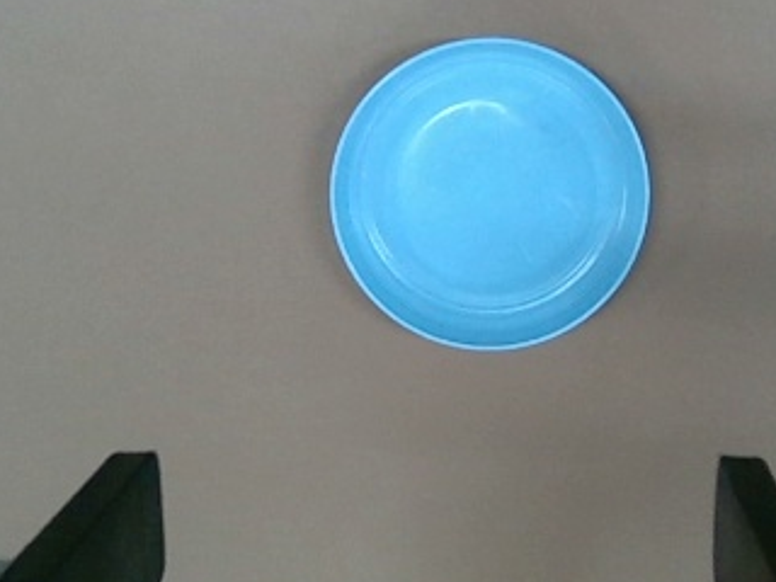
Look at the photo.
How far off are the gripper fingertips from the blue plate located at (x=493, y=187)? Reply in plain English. The gap between the jaw tips and the blue plate is about 44.6 cm.
